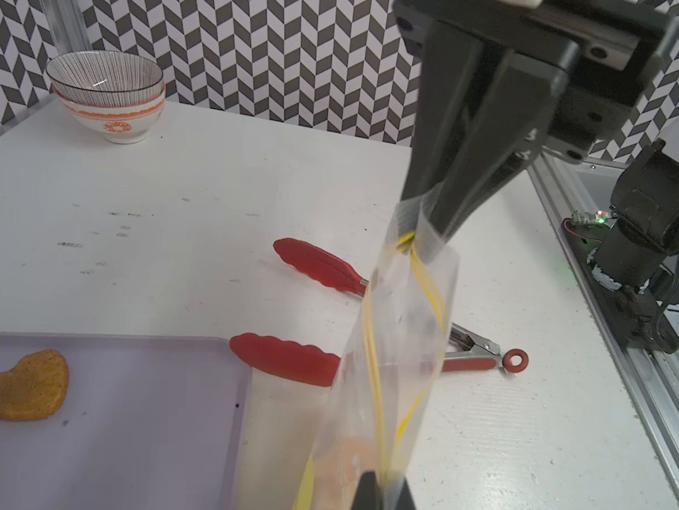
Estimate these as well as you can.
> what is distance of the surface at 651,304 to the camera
It's roughly 39.0 centimeters from the lens.
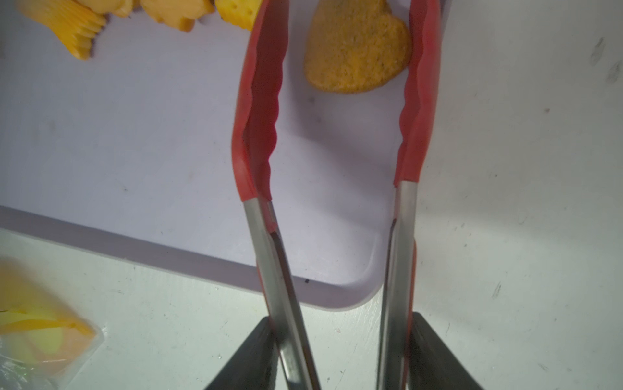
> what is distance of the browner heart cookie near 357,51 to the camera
It's roughly 10.3 centimeters from the lens.
